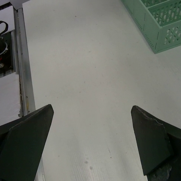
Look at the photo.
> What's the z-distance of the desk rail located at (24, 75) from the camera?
0.500 m
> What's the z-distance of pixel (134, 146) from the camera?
0.314 m
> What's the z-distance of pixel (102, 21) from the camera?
0.526 m
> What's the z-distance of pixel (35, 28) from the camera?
0.598 m
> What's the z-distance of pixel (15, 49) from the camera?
0.569 m
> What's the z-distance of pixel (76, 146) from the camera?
0.344 m
